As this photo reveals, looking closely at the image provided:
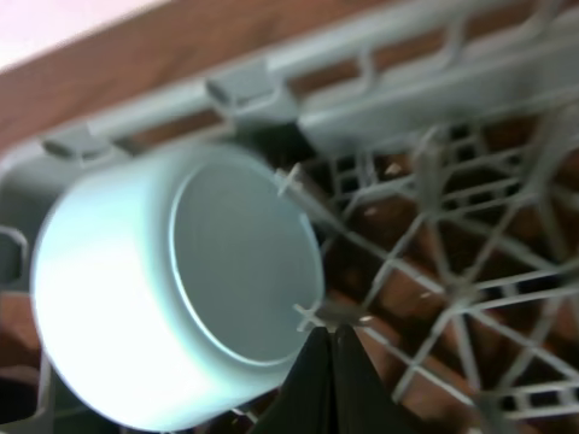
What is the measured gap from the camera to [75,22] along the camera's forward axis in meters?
0.376

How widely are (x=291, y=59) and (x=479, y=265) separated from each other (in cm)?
13.4

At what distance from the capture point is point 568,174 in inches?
7.37

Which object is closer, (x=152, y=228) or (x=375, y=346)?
(x=152, y=228)

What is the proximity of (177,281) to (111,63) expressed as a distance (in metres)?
0.302

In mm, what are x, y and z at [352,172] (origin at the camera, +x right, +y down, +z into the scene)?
(38, -26, 230)

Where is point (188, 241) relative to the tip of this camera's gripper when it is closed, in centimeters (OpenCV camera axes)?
(-4.4, -2.5, 5.2)

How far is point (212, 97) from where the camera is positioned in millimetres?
182

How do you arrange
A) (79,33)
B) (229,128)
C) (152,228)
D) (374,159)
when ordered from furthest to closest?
(79,33) → (374,159) → (229,128) → (152,228)

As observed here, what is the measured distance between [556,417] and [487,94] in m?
0.156

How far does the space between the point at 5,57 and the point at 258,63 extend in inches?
14.47

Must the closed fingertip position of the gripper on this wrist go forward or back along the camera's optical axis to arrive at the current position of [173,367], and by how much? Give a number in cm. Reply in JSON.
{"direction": "forward", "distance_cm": 4.7}

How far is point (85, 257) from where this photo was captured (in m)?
0.149

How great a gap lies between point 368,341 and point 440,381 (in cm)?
4.1

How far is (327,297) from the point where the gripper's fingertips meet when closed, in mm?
128

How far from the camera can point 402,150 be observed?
0.227 metres

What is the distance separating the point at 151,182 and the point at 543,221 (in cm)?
18.1

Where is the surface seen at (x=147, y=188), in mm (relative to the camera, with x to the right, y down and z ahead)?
(-51, -10, 147)

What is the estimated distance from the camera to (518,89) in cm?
19.1

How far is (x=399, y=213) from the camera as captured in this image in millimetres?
217

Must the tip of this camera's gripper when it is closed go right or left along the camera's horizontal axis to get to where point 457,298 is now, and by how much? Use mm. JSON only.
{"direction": "right", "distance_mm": 76}

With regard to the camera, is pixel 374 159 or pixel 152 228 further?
pixel 374 159

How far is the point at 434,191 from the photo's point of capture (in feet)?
0.629

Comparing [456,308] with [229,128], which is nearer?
[456,308]

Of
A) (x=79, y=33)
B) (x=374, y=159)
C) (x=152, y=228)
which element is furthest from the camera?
(x=79, y=33)

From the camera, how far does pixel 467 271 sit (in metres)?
0.193

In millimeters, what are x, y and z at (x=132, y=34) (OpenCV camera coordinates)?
(-142, -166, 365)
